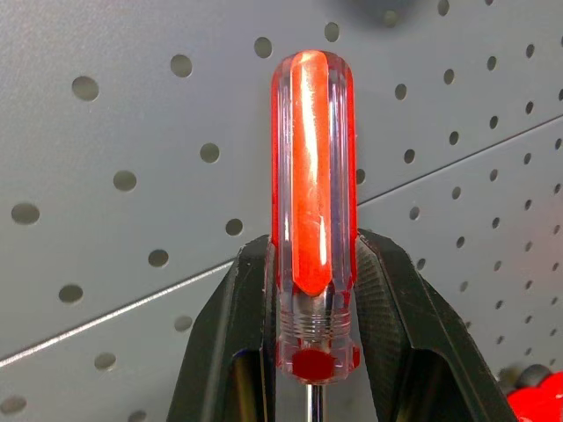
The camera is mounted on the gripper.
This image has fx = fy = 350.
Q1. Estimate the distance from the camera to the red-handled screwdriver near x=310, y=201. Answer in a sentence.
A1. That's 8.8 centimeters.

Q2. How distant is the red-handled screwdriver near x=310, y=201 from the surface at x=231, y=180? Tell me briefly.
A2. About 3.1 centimeters.

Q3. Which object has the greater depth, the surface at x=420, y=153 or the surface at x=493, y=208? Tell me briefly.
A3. The surface at x=493, y=208, by depth.

